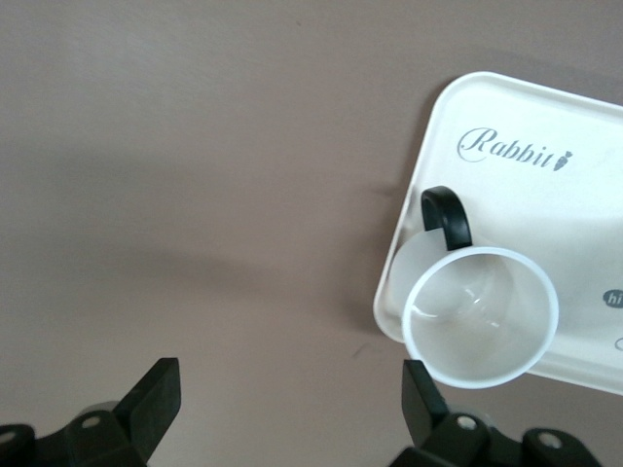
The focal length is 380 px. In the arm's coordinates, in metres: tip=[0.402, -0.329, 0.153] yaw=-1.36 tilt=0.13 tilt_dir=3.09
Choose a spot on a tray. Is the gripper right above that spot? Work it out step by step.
Tray: at (506, 146)
Where the gripper would land: (308, 270)
Error right in the picture ≈ 0.156 m
Error up in the picture ≈ 0.100 m
Picture right, in the arm's axes = (cos(yaw), sin(yaw)) = (cos(-1.36), sin(-1.36)) = (0.209, -0.978)
Picture up, in the arm's axes = (-sin(yaw), cos(yaw)) = (0.978, 0.209)
Move = error right · picture right + error up · picture up = 0.156 · (0.209, -0.978) + 0.100 · (0.978, 0.209) = (0.130, -0.132) m
Goal = tip + move = (0.402, -0.329) + (0.130, -0.132) = (0.532, -0.461) m
Distance to move = √(0.130² + (-0.132)²) = 0.185 m
Lined up (within 0.02 m)? 0.185 ≥ 0.02, so no
